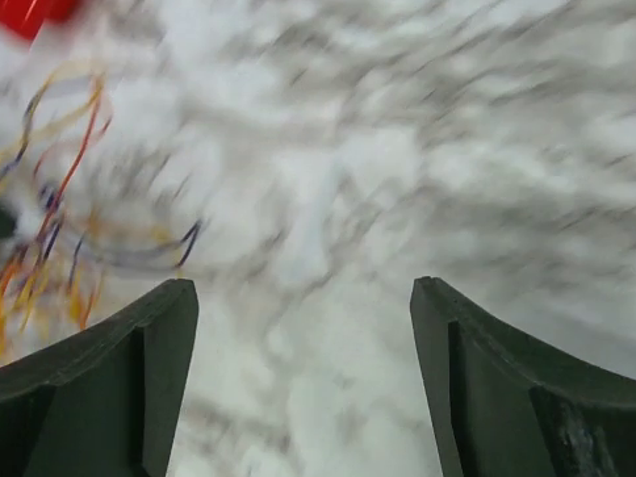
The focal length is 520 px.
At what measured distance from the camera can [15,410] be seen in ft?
0.209

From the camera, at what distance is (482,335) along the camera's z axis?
0.314 ft

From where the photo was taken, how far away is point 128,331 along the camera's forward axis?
0.329 feet

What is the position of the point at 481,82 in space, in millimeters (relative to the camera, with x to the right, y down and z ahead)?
(66, -63, 204)

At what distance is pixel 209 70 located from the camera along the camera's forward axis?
297mm

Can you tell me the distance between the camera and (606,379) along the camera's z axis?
7.4 centimetres

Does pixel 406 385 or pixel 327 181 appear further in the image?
pixel 327 181

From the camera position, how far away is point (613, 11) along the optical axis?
0.177m

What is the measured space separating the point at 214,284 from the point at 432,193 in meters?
0.135

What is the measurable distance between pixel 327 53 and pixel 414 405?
0.167 m

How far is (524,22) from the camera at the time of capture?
0.195m

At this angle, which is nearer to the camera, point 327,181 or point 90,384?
point 90,384

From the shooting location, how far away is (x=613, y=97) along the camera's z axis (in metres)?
0.177

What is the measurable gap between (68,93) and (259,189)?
0.695 feet

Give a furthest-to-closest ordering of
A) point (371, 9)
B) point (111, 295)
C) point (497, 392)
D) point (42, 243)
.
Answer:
point (42, 243), point (111, 295), point (371, 9), point (497, 392)

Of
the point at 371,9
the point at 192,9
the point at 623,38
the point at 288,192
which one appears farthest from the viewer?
the point at 192,9

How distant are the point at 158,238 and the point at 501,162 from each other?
20.9 centimetres

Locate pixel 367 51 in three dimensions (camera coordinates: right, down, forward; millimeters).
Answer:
(23, -86, 235)

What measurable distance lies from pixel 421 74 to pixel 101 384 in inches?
7.18

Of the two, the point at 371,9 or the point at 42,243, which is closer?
the point at 371,9

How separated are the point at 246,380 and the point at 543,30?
0.695ft

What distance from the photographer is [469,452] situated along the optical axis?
0.097 m

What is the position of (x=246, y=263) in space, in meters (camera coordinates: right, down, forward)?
(-0.038, 0.013, 0.275)
